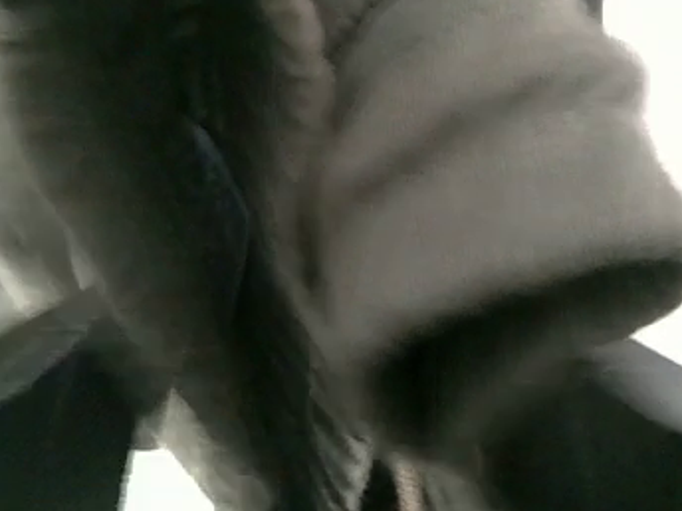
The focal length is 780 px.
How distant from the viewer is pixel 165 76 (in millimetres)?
119

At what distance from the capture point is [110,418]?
0.083 metres

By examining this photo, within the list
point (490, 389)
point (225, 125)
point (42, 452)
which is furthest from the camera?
point (225, 125)

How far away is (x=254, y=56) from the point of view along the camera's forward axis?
111 mm

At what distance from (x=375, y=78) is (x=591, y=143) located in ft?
0.103

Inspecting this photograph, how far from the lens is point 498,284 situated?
91 millimetres

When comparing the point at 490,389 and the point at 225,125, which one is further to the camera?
the point at 225,125

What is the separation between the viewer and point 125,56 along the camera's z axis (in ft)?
0.377

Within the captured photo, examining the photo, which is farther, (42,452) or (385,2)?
(385,2)

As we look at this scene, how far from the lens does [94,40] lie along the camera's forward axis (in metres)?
0.111

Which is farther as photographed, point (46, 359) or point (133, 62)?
point (133, 62)

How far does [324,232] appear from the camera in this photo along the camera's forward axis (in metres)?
0.107

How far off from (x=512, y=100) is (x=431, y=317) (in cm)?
3.2

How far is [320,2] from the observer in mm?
114

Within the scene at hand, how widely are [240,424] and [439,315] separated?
0.149 ft

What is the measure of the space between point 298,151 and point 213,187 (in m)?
0.019

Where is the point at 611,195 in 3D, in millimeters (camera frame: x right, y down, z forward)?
(33, -7, 93)

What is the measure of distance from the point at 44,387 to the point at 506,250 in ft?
0.179

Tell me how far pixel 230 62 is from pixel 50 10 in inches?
1.06

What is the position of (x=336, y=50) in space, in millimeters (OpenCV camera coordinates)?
(-1, -31, 114)

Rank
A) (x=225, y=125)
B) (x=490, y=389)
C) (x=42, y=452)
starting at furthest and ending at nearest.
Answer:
1. (x=225, y=125)
2. (x=490, y=389)
3. (x=42, y=452)

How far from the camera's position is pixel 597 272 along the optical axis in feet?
0.308

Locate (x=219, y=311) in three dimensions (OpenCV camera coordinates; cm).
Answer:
(-2.0, 0.9, 12.3)
